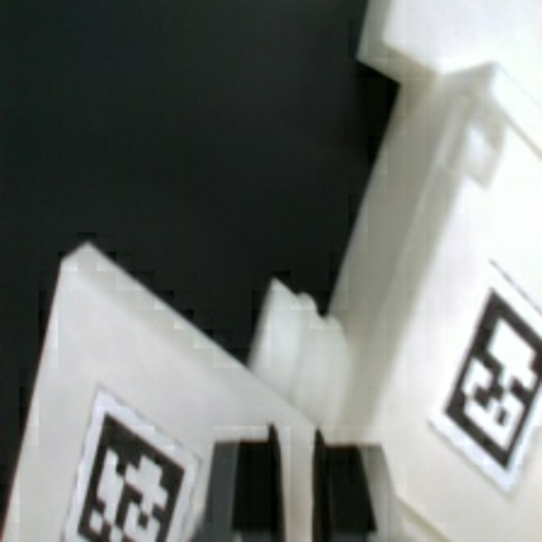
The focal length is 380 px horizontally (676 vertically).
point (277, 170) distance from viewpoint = 138mm
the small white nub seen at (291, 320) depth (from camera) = 105mm
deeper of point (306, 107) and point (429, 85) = point (306, 107)
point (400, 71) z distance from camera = 122mm
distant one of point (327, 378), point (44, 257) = point (44, 257)
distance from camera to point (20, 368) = 142mm
